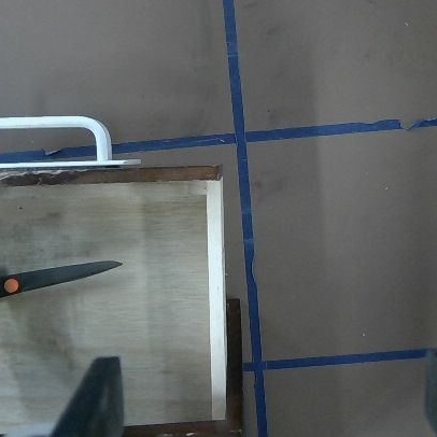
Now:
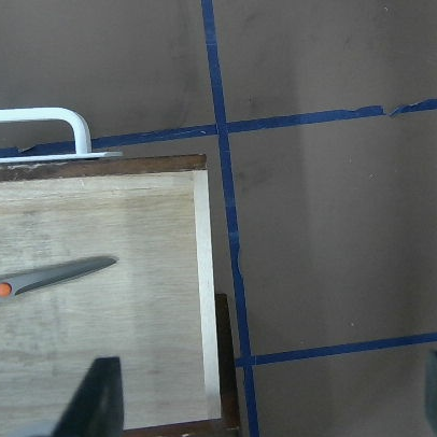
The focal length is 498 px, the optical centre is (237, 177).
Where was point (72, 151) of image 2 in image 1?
[94, 157]
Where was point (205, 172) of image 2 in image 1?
[218, 182]
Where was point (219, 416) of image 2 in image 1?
[223, 417]
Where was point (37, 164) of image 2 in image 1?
[60, 169]
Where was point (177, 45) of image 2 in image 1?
[199, 56]
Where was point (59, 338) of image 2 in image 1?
[76, 335]
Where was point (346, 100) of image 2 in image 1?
[363, 113]
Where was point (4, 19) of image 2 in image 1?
[37, 28]
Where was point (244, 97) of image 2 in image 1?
[263, 108]
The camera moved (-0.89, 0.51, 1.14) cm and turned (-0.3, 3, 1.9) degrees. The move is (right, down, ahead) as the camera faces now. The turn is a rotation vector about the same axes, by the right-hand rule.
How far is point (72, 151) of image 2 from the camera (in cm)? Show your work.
Match in image 1: (94, 157)
Lens distortion: small
With the camera's turn undone = (94, 157) rotated by (0.3, -3, -1.9) degrees = (65, 159)
Disparity in y = 159 - 151 = 8 px, too small to triangulate
Estimated depth ≈ 46.4 cm
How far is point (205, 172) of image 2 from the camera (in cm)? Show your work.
Match in image 1: (218, 182)
Lens distortion: small
With the camera's turn undone = (218, 182) rotated by (0.3, -3, -1.9) degrees = (192, 180)
Disparity in x = 192 - 205 = -13 px
Pixels from centre = 192 - 237 = -45 px
Depth = (focal length × move right - pixels from centre × move ahead) / disparity = (498 × (-0.89) - (-45) × 1.14) / (-13) = (-443.22 - (-51.3)) / (-13) = -391.92 / (-13) = 30.1 cm
